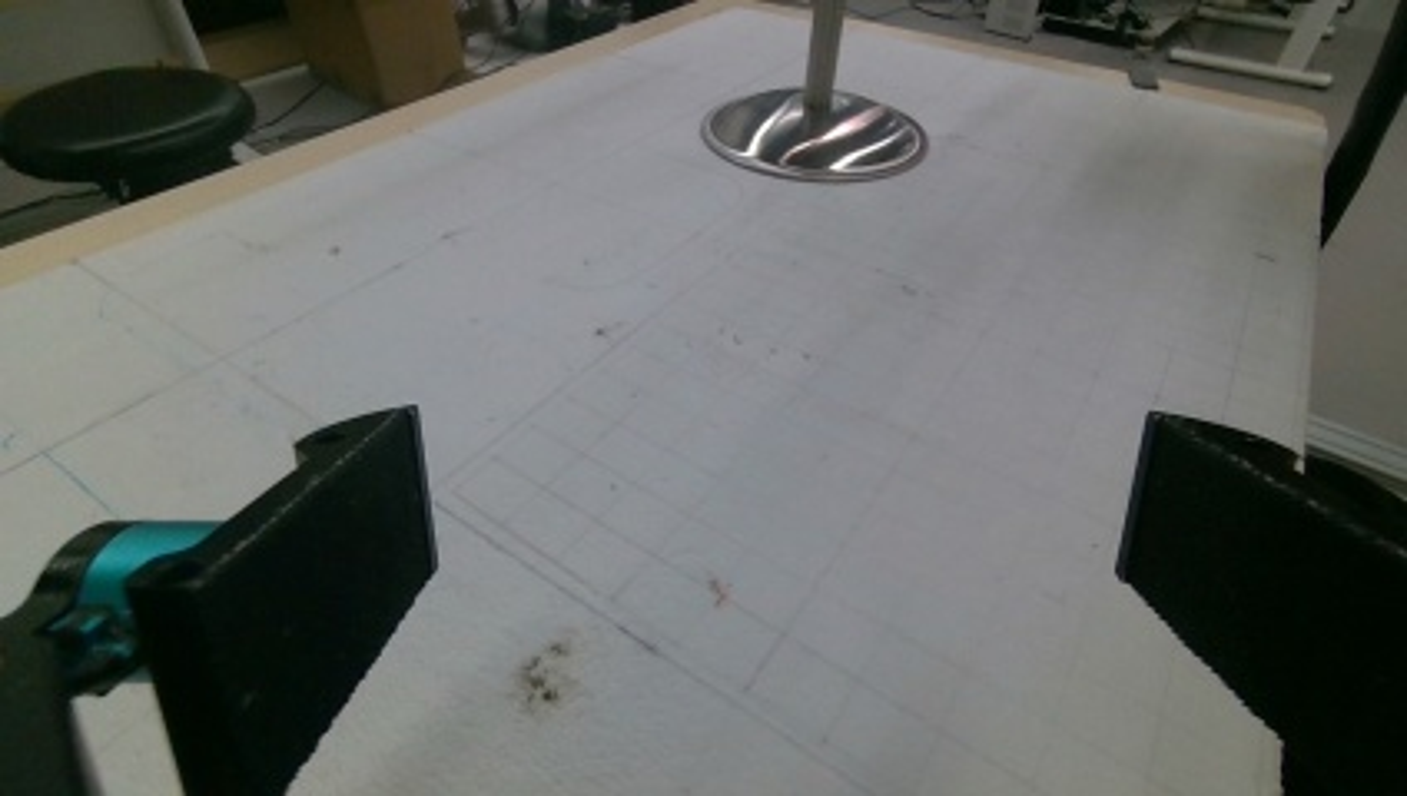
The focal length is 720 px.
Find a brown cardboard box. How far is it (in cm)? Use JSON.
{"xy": [383, 51], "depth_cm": 197.5}
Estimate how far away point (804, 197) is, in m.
0.41
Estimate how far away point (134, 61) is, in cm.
160.3
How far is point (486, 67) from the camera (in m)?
2.18
